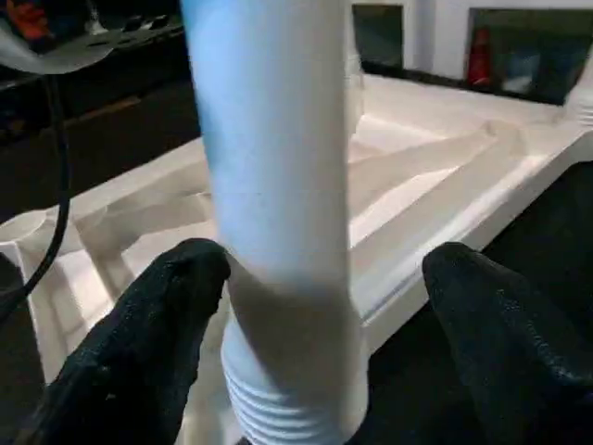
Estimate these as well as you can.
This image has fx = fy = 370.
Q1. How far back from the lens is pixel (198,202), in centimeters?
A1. Around 41.8 cm

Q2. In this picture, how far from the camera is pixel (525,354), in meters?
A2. Around 0.070 m

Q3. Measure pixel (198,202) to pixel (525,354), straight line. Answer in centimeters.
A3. Around 38.5 cm

